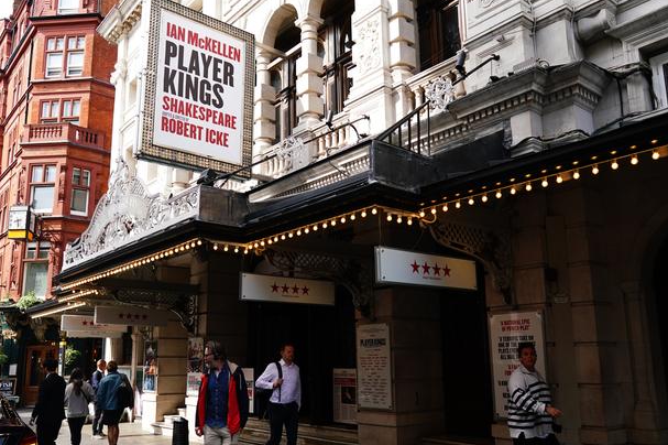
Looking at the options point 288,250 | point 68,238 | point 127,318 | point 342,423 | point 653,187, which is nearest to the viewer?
point 653,187

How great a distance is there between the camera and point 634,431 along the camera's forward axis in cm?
754

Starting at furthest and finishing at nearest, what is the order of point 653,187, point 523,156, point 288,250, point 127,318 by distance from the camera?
point 127,318 → point 288,250 → point 653,187 → point 523,156

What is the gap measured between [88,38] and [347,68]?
25456 mm

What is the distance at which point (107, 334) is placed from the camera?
18248mm

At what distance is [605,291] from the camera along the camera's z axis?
26.2 feet

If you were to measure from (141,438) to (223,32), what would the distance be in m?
9.87

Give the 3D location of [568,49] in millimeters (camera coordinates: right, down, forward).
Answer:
(3361, -2482, 8576)

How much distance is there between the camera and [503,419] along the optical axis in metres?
8.23

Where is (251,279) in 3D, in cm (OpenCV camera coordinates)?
(-138, 95, 963)

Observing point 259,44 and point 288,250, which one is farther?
point 259,44

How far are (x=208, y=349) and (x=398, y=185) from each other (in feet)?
10.4

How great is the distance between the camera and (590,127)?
337 inches

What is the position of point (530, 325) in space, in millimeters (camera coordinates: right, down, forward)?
(2731, 1433, 8092)

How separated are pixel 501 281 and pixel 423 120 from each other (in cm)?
348

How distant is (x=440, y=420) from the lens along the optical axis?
10313mm

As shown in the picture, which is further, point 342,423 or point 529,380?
point 342,423

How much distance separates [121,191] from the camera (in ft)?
42.7

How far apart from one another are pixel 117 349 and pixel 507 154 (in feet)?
55.2

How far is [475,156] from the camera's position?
325 inches

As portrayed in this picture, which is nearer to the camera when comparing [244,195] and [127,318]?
[244,195]

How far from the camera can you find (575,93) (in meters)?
8.17

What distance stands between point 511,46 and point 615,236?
325 cm
